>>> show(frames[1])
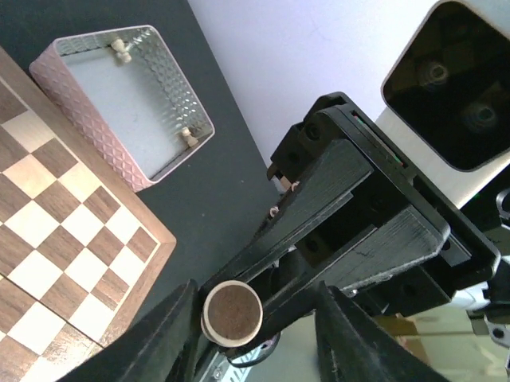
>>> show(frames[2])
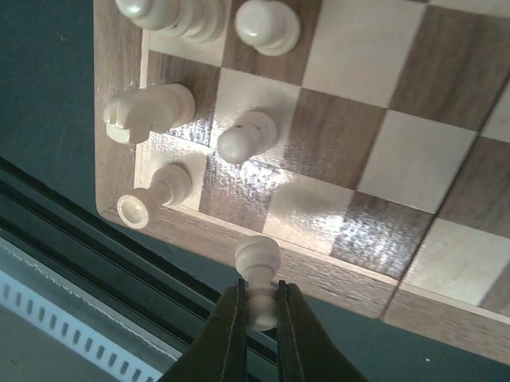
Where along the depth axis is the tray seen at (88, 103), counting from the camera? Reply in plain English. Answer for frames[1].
The camera is separated from the tray seen at (88, 103) by 31.1 centimetres.
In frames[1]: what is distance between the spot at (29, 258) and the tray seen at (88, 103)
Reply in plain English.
Between the spot at (29, 258) and the tray seen at (88, 103), the distance is 15.5 centimetres.
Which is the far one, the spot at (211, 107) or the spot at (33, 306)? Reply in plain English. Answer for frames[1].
Ranking the spot at (211, 107) and the spot at (33, 306) by depth, the farther comes out as the spot at (211, 107).
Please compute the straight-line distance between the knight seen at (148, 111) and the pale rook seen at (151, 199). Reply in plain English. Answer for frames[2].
The pale rook seen at (151, 199) lies at a distance from the knight seen at (148, 111) of about 3.2 centimetres.
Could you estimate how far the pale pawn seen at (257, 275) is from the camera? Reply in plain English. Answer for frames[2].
From the lens, the pale pawn seen at (257, 275) is about 9.1 centimetres away.
